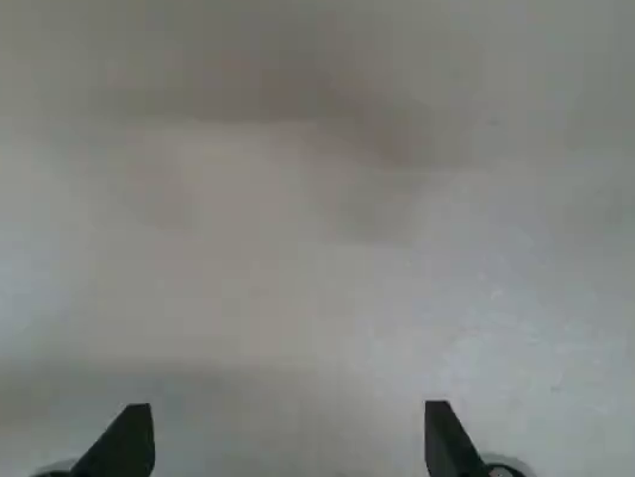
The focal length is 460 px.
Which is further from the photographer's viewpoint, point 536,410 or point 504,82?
point 536,410

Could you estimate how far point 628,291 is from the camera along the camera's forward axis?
19.3 cm

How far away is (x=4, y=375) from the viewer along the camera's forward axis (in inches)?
9.37

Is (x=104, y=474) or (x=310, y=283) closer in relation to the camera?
(x=104, y=474)

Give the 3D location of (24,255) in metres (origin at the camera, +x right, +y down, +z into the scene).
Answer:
(-0.138, 0.008, 0.215)

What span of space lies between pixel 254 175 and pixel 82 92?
7.7cm

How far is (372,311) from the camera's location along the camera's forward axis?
0.682 feet

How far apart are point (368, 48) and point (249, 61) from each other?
0.05 m

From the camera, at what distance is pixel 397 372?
0.713 feet

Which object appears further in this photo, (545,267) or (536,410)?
(536,410)

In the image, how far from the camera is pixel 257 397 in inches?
9.03

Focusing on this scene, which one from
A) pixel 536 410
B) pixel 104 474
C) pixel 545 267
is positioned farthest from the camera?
pixel 536 410

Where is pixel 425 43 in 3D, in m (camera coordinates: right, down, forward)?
(0.040, -0.072, 0.171)

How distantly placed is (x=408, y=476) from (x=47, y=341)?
19.5 centimetres

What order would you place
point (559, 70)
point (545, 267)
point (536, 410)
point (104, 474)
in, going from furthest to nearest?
point (536, 410) → point (545, 267) → point (559, 70) → point (104, 474)

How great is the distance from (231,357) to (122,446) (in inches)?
4.17

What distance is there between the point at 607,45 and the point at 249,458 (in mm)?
245

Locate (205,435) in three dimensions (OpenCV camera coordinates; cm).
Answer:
(-5.9, 10.3, 23.9)

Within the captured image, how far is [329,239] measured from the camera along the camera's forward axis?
0.652 feet

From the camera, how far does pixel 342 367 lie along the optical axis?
21.9cm

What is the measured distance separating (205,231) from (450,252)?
106 mm

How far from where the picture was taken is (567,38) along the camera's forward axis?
0.544 feet

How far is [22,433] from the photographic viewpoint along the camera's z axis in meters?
0.25
